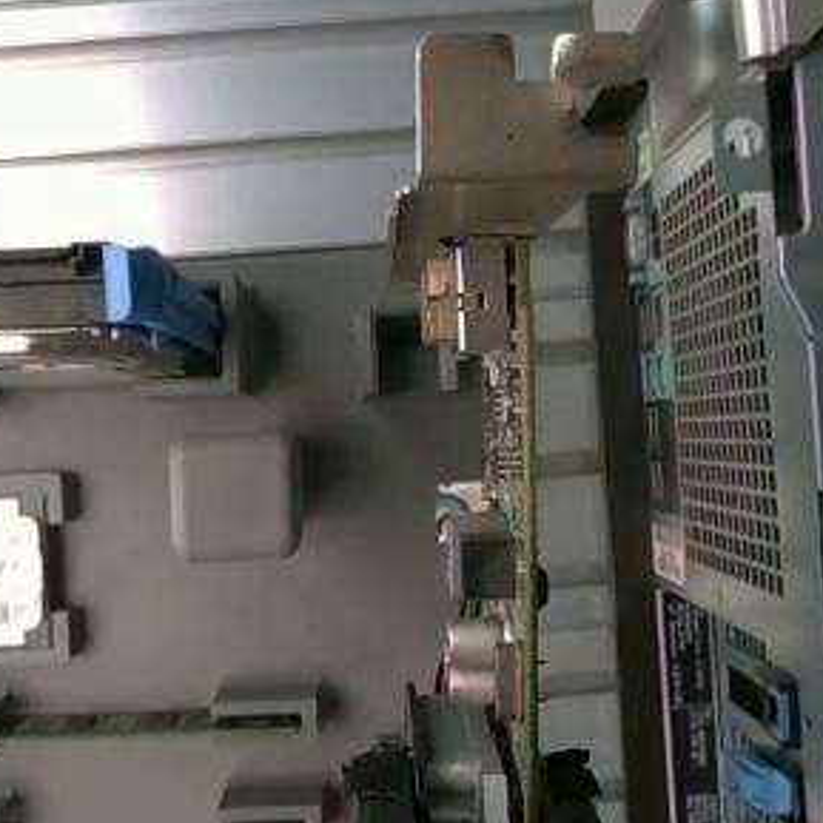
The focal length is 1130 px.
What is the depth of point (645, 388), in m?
0.38
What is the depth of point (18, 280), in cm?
24.6
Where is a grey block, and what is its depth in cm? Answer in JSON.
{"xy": [232, 482], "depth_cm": 25.7}
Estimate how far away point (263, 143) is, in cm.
40.1
